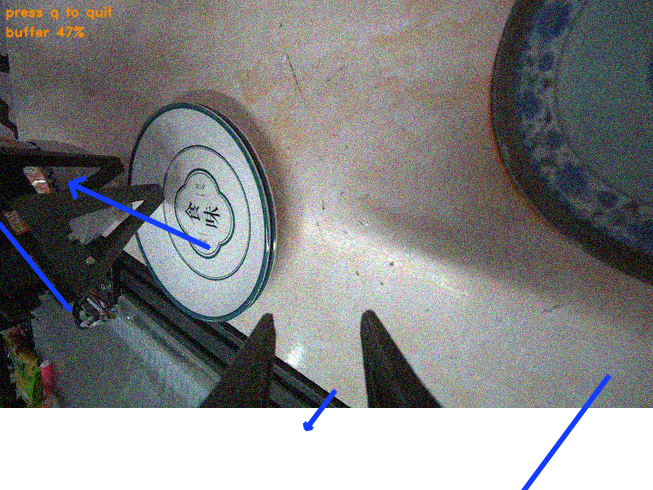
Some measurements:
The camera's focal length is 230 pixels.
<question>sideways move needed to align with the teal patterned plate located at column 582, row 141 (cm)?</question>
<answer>11.1 centimetres right.</answer>
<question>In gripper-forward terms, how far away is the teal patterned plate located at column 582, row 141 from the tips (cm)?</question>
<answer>About 3.1 centimetres.</answer>
